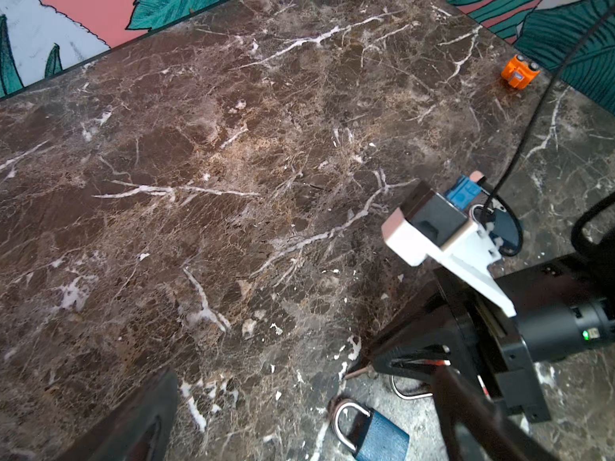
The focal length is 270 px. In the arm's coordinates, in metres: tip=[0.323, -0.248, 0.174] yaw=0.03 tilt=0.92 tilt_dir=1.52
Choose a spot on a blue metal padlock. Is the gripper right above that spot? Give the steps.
Blue metal padlock: pixel (379, 452)
Going straight down, the gripper lands at: (280, 373)
Gap right in the picture ≈ 0.079 m
Gap up in the picture ≈ -0.054 m
Picture right, in the arm's axes = (cos(yaw), sin(yaw)) = (cos(0.03), sin(0.03)) = (1.000, 0.030)
Picture up, in the arm's axes = (-sin(yaw), cos(yaw)) = (-0.030, 1.000)
Move = gap right × picture right + gap up × picture up = 0.079 × (1.000, 0.030) + (-0.054) × (-0.030, 1.000) = (0.081, -0.052) m
Goal = tip + move = (0.323, -0.248) + (0.081, -0.052) = (0.404, -0.300) m
Length of the move = √(0.081² + (-0.052)²) = 0.096 m
Lined up (within 0.02 m)? 0.096 ≥ 0.02, so no
